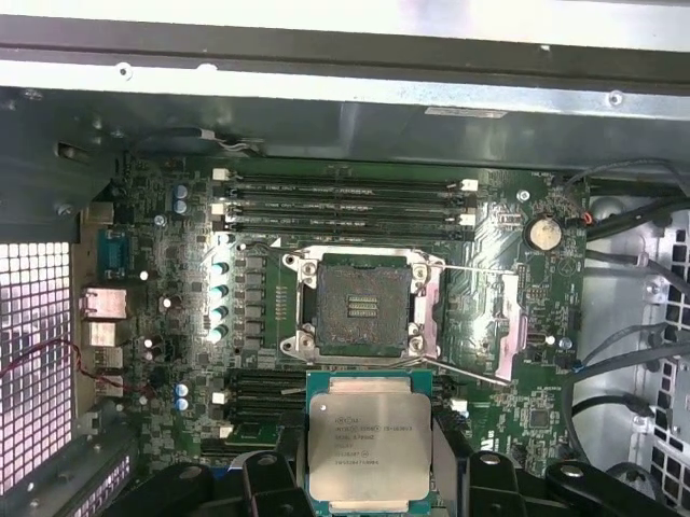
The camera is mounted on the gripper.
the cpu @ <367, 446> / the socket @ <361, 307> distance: 5 inches.
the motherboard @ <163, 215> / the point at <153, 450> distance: 6 inches.
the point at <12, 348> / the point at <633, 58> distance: 10 inches.
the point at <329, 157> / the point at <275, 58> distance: 6 inches.
